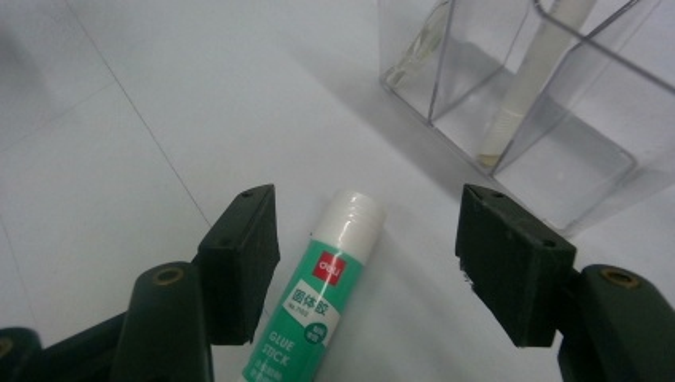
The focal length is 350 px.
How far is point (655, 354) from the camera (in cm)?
4.9
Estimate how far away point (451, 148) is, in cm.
17.5
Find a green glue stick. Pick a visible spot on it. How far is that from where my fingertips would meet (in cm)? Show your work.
Where the fingertips would meet: pixel (364, 210), depth ≈ 11.2 cm
Green glue stick: pixel (293, 341), depth ≈ 12.4 cm
Forward = object depth − fingertip depth = 12.4 − 11.2 = 1.2 cm
Right of the fingertips ≈ -2.4 cm
Down from the fingertips ≈ 4.8 cm
Distance = √(forward² + right² + down²) = √(1.2² + (-2.4)² + 4.8²) = 5.5 cm
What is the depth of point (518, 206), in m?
0.085
